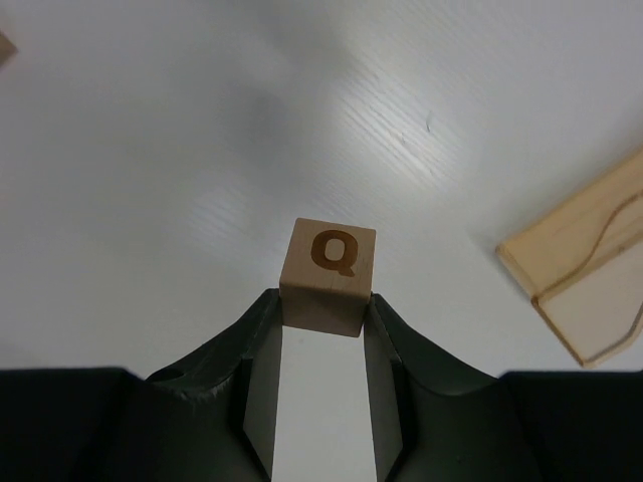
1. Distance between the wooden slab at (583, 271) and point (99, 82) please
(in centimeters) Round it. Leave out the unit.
36
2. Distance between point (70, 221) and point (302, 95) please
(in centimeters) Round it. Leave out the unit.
18
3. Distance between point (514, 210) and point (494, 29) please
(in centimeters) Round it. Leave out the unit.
12
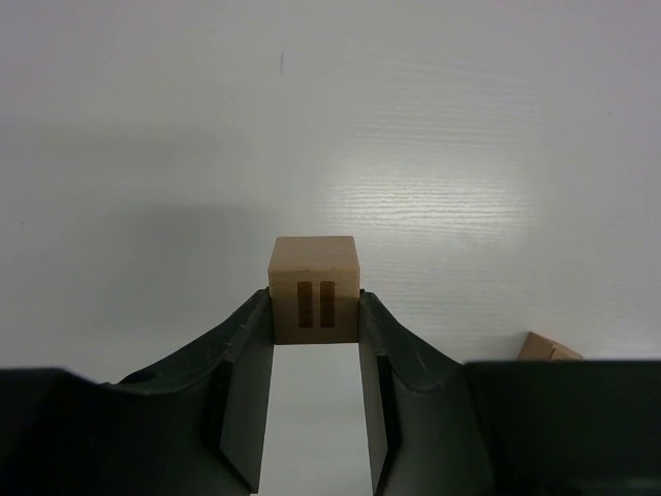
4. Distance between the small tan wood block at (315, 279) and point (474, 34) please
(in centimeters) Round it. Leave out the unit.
26
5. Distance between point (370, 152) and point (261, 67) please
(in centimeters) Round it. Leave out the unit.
10
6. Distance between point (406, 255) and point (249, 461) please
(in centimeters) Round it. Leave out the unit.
23
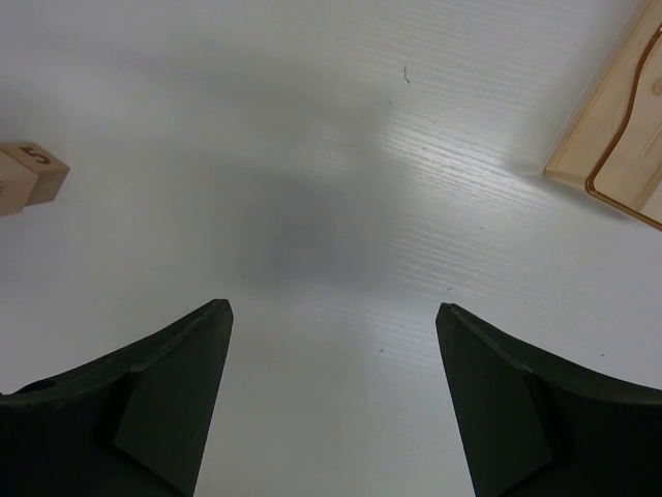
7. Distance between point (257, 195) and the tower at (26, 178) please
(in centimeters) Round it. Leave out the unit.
14
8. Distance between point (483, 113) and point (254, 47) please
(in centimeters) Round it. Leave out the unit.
15
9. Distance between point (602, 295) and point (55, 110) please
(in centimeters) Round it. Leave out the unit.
40
